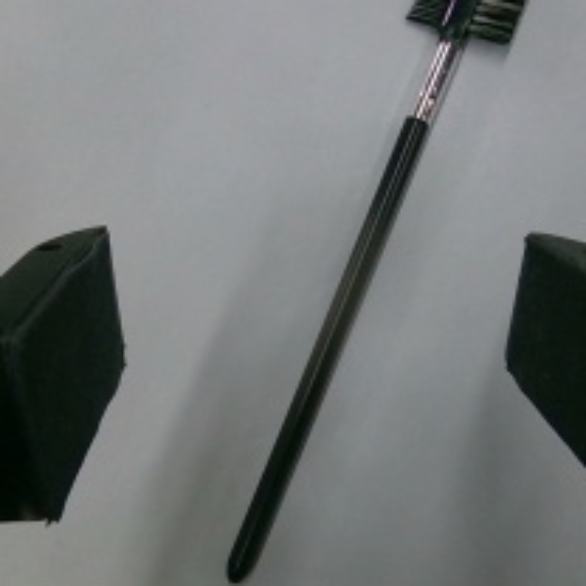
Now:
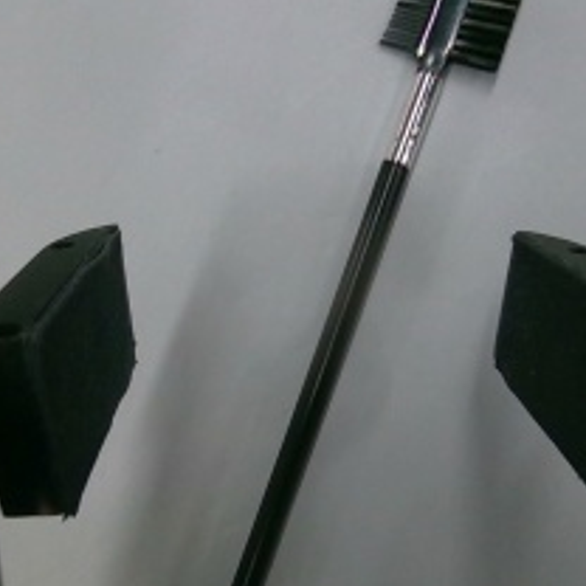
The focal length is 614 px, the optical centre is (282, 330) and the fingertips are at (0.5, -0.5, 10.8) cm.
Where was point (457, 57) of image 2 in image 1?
[475, 31]
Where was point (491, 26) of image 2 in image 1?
[506, 5]
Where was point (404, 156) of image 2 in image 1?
[424, 113]
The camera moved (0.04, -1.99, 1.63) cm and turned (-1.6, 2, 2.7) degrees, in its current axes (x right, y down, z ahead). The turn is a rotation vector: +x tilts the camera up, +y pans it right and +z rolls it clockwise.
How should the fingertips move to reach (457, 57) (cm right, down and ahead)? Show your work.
Match in image 1: (475, 31)
Lens distortion: small
Without the rotation = (475, 31) rotated by (1.6, -2, -2.7) degrees = (440, 4)
Parallax in y = 4 - 57 = -53 px
Pixels from centre = 4 - 330 = -326 px
Depth = (focal length * move down - pixels from centre * move ahead) / parallax = (614 * (-1.99) - (-326) * 1.63) / (-53) = (-1221.86 - (-531.38)) / (-53) = -690.48 / (-53) = 13.0 cm
Right of the camera = (x - centre x) * depth / focal length = (457 - 282) * 13.0 / 614 = 3.7 cm
Down from the camera = (y - centre y) * depth / focal length = (57 - 330) * 13.0 / 614 = -5.8 cm
From the fingertips = (right, down, depth) - fingertips = (3.7, -5.8, 13.0) - (0.5, -0.5, 10.8) = (3.2, -5.3, 2.2) cm
Between the fingers? no
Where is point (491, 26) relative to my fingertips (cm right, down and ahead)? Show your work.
Match in image 1: (506, 5)
Lens distortion: small
Without the rotation = (506, 5) rotated by (1.6, -2, -2.7) degrees = (469, -23)
Parallax in y = -23 - 26 = -49 px
Pixels from centre = -23 - 330 = -353 px
Depth = (focal length * move down - pixels from centre * move ahead) / parallax = (614 * (-1.99) - (-353) * 1.63) / (-49) = (-1221.86 - (-575.39)) / (-49) = -646.47 / (-49) = 13.2 cm
Right of the camera = (x - centre x) * depth / focal length = (491 - 282) * 13.2 / 614 = 4.5 cm
Down from the camera = (y - centre y) * depth / focal length = (26 - 330) * 13.2 / 614 = -6.5 cm
From the fingertips = (right, down, depth) - fingertips = (4.5, -6.5, 13.2) - (0.5, -0.5, 10.8) = (4.0, -6.0, 2.4) cm
Between the fingers? no
